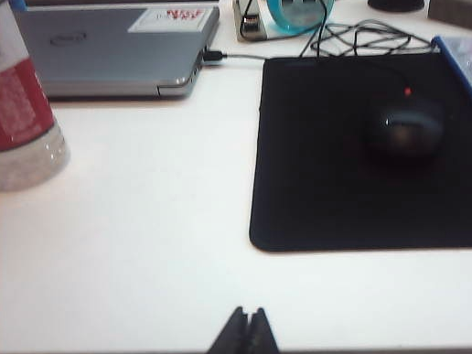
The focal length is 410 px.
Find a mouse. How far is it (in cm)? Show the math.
Pixel: (405, 127)
Endpoints: (365, 126), (444, 126)
Size in pixels = 444 - 365 = 79 px
Actual size ~ 5.8 cm
Depth = focal length * actual size / size in pixels = 410 * 5.8 / 79 = 30.1 cm
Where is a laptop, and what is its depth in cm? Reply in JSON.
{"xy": [141, 52], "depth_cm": 45.4}
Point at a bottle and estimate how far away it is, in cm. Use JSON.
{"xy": [295, 8], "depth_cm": 51.9}
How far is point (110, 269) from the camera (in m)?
0.252
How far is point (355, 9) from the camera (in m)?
0.613
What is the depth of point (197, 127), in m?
0.373
